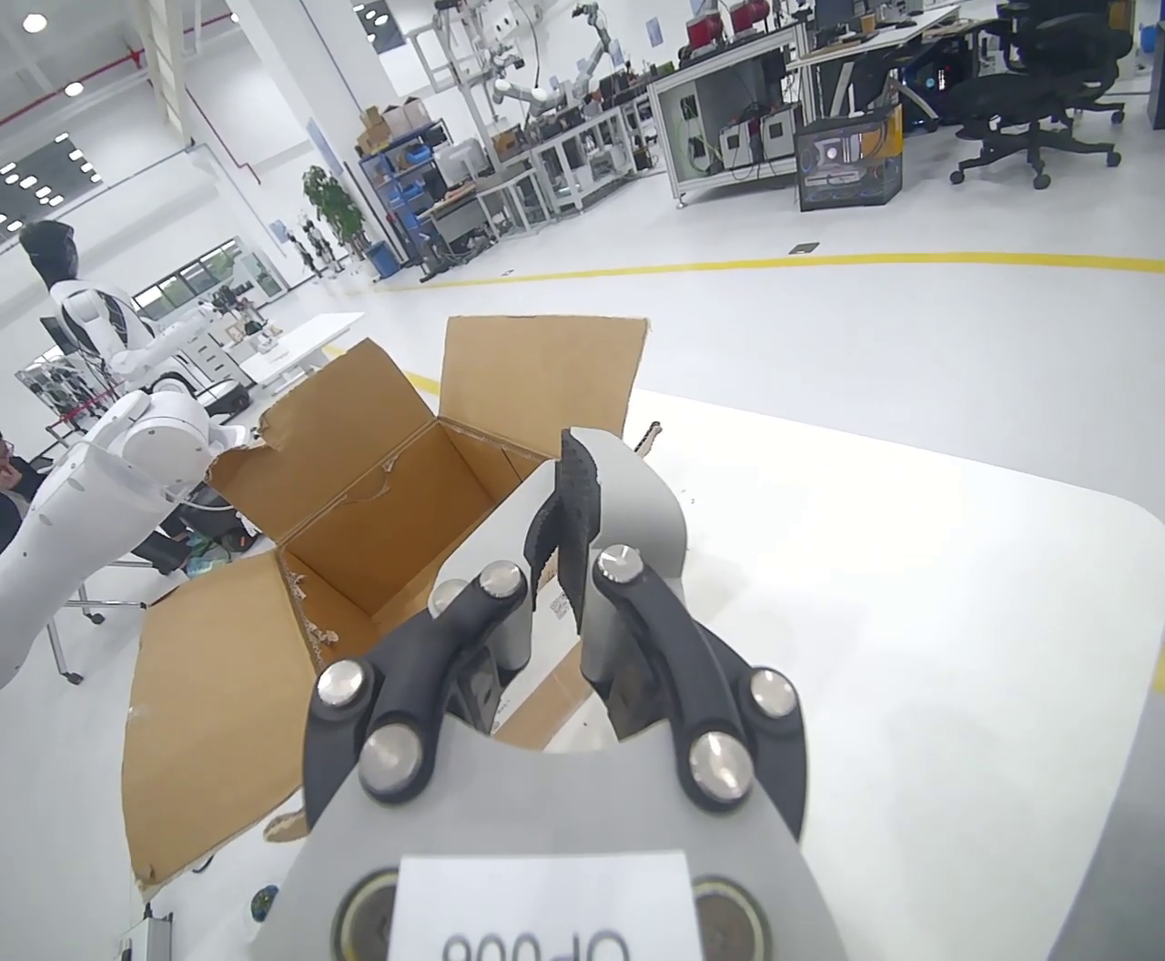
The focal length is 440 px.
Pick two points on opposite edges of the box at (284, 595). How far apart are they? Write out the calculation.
Physical size ≈ 43.6 cm
Opposite edges: (122, 772), (539, 317)
Size in the image = √((539 − 122)² + (772 − 317)²) = 617 px
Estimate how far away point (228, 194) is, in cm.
576.7
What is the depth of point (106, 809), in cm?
129.8
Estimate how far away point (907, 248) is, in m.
1.747
